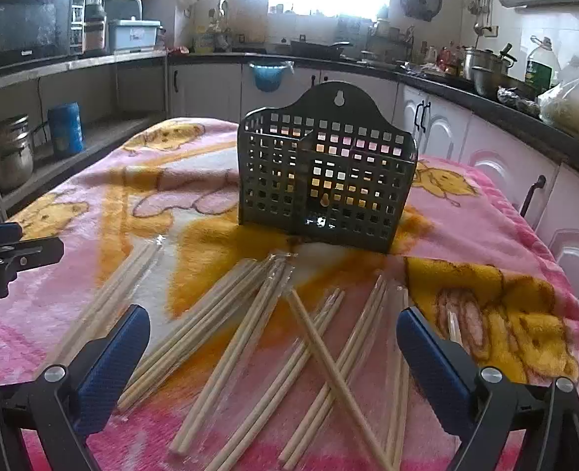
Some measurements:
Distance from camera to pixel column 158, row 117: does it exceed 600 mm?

Yes.

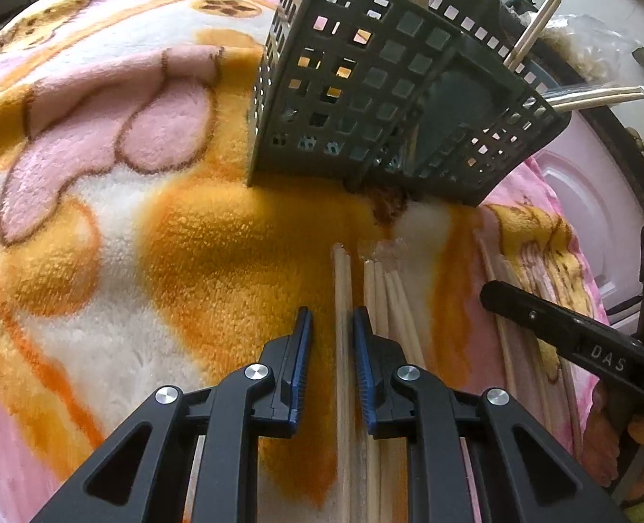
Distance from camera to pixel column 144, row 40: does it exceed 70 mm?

Yes.

